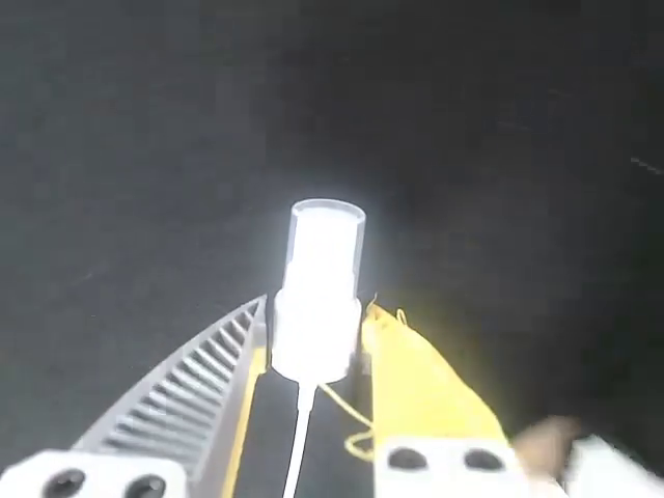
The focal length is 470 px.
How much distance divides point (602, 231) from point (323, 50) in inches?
4.65

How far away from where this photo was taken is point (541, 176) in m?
0.166

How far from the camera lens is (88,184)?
0.180m

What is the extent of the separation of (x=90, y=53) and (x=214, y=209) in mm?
67

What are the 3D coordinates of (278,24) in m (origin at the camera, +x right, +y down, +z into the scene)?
(-0.014, -0.072, 0.155)

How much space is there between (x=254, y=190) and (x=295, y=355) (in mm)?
74

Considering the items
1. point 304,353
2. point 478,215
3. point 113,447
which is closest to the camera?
point 113,447

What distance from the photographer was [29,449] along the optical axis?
23.3 cm

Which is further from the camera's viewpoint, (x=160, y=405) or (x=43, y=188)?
(x=43, y=188)

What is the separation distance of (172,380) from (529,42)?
0.472ft

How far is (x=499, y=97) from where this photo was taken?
0.158 m

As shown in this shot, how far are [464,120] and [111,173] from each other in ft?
0.425

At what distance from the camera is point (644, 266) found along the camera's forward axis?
0.174 meters

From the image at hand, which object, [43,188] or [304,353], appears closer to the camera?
[304,353]

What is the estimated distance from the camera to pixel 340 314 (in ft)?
0.398

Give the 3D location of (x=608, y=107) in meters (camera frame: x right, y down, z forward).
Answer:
(0.095, -0.045, 0.156)

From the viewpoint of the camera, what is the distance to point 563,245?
17.4 centimetres

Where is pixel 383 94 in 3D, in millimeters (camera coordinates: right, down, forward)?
(21, -50, 160)

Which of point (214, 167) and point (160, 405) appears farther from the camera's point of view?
point (214, 167)

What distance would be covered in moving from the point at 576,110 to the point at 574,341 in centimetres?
9.0

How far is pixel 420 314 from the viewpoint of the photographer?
0.189 m

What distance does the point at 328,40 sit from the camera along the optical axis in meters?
0.156

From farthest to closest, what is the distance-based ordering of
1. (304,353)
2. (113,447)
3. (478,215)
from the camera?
(478,215) > (304,353) > (113,447)
